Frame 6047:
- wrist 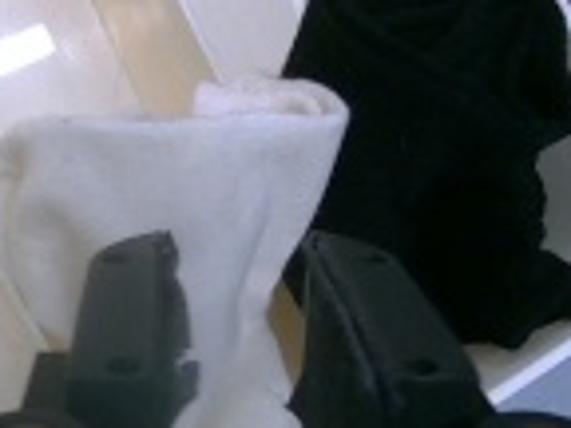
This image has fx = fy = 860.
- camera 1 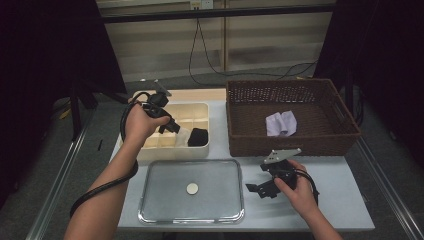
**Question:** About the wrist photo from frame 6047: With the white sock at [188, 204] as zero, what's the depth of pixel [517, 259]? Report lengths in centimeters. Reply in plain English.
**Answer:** Roughly 5.7 cm farther from the camera.

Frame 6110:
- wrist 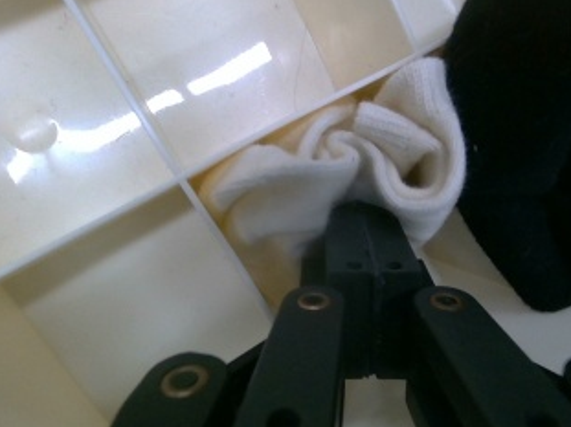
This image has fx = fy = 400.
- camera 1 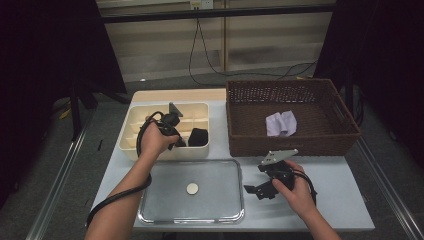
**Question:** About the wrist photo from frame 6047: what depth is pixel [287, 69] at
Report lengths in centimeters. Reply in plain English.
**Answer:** Roughly 16.7 cm from the viewpoint.

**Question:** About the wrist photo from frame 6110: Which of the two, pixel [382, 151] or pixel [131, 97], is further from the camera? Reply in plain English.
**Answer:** Pixel [131, 97] is further away.

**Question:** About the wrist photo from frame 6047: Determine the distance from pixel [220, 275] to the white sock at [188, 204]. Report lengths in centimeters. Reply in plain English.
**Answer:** The distance is about 1.1 cm.

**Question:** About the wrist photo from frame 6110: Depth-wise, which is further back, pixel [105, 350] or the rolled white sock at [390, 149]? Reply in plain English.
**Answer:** Pixel [105, 350] is the more distant one.

